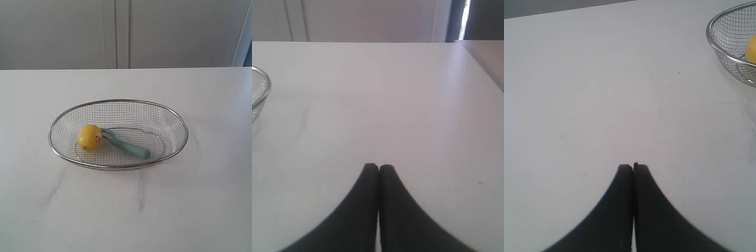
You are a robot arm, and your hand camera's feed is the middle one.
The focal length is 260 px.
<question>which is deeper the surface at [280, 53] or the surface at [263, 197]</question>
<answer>The surface at [280, 53] is the more distant one.</answer>
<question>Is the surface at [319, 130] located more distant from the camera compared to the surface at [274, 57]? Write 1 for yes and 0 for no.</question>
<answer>0</answer>
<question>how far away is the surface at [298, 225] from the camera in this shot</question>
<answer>It's roughly 27.1 centimeters from the lens.</answer>
